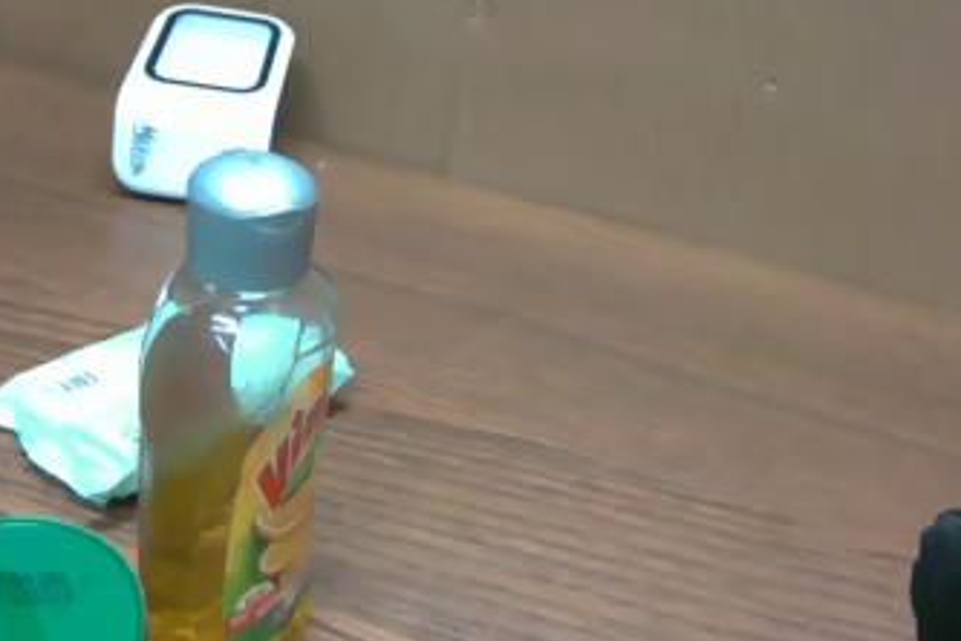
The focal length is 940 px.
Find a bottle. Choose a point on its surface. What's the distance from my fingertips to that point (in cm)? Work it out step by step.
Where the fingertips would meet: at (465, 553), depth ~ 9.5 cm
Bottle: at (240, 448), depth ~ 23.0 cm
Ahead = object depth - fingertip depth = 23.0 - 9.5 = 13.5 cm
Right of the fingertips ~ -5.5 cm
Down from the fingertips ~ 2.4 cm
Straight-line distance = sqrt(ahead**2 + right**2 + down**2) = sqrt(13.5**2 + (-5.5)**2 + 2.4**2) = 14.8 cm
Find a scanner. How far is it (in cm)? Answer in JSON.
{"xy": [203, 99], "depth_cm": 53.9}
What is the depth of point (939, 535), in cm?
9.1
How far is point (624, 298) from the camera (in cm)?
54.0
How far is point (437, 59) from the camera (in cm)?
63.4
